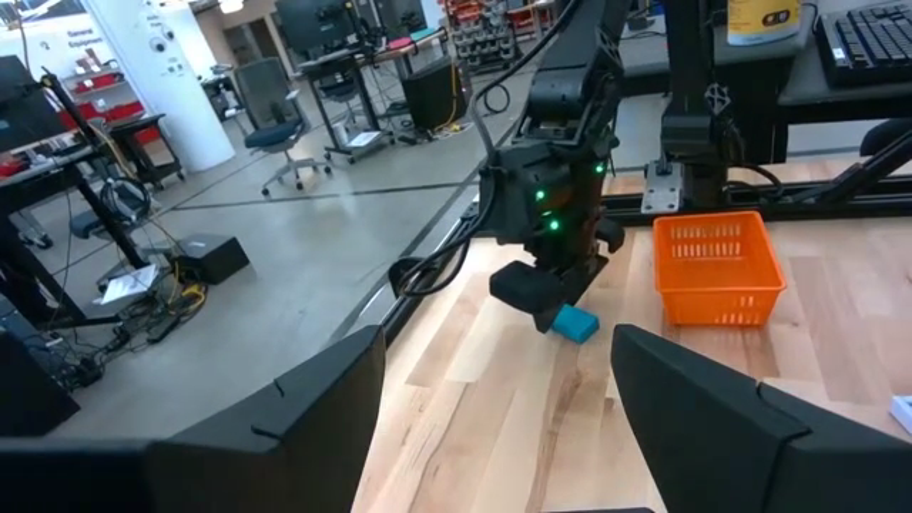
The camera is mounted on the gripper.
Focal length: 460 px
Question: Operator question: is the blue block at (574, 325) on the right of the gripper?
Answer: Yes

Question: How far should I advance the hand so its fingertips are level with the blue block at (574, 325), in centimeters?
Answer: 36.0 centimeters from the fingertips.

